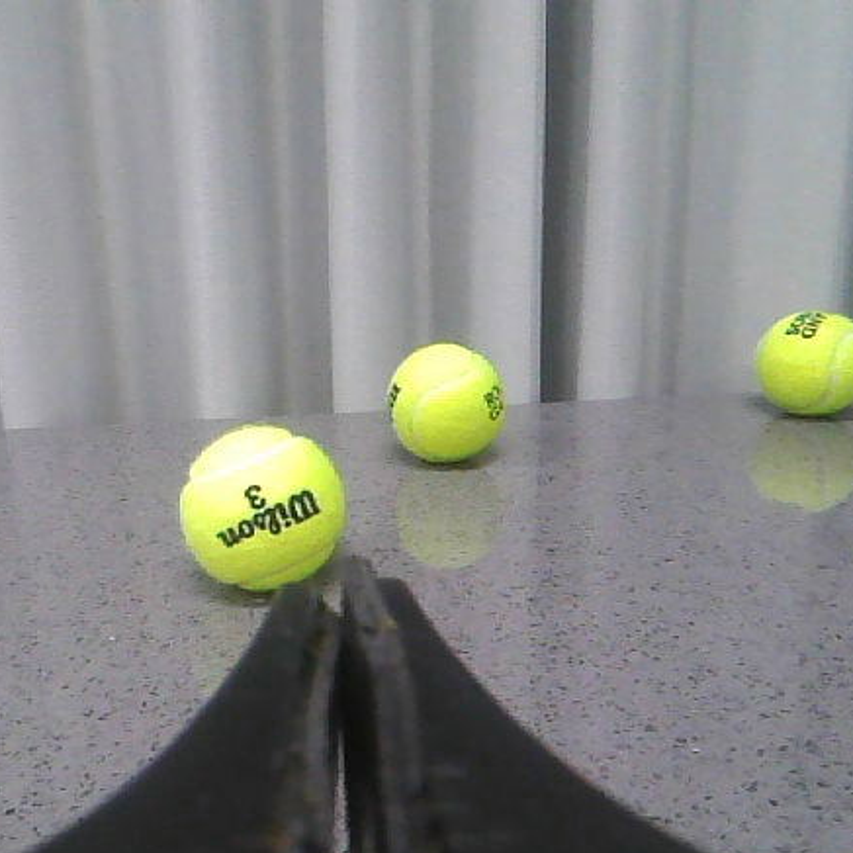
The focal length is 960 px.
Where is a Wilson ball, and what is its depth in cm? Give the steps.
Pixel: (261, 505)
Edge pixels: (184, 535), (340, 477)
Span in the image = √((340 - 184)² + (535 - 477)²) = 166 px
Real span ≈ 6.7 cm
Distance from the camera = focal length × real span / span in the image = 960 × 6.7 / 166 = 38.7 cm
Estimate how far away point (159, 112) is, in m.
0.635
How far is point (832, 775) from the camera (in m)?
0.272
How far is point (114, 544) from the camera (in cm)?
46.0
